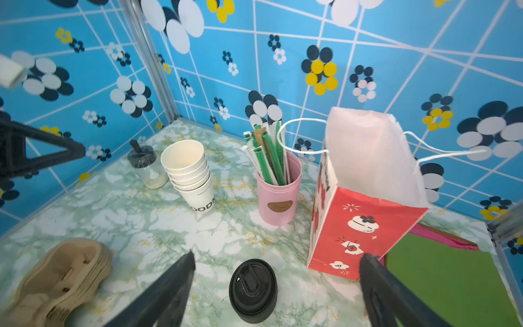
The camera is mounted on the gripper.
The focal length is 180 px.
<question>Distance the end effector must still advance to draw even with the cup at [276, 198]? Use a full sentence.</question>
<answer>Only counting the approach direction, the cup at [276, 198] is forward of the fingertip plane by 25.6 cm.</answer>
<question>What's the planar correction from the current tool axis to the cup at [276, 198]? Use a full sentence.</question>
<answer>In the tool frame, pointing the fingers straight at the cup at [276, 198] calls for a shift of 0.6 cm right and 16.2 cm down.</answer>
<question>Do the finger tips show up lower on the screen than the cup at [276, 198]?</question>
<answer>Yes.</answer>
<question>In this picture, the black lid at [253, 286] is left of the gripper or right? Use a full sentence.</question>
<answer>Horizontally, the black lid at [253, 286] is offset from the gripper to the left.</answer>
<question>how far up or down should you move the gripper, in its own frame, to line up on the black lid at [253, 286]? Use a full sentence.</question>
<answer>For the arm to point straight at the black lid at [253, 286], its up/down shift in the gripper frame is 25.7 cm down.</answer>
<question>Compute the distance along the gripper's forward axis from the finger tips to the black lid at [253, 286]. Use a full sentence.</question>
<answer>The approach depth from the fingertips to the black lid at [253, 286] is about 13.7 cm.</answer>
